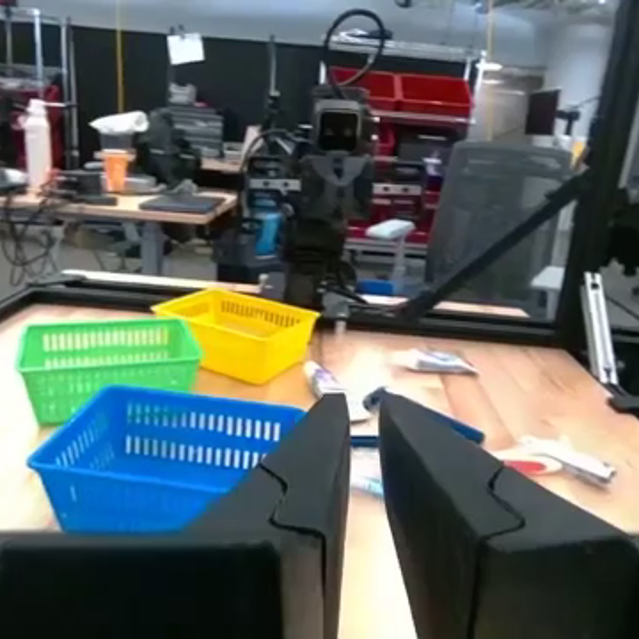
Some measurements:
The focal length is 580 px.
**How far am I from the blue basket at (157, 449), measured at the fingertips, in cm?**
My estimate: 35.9 cm.

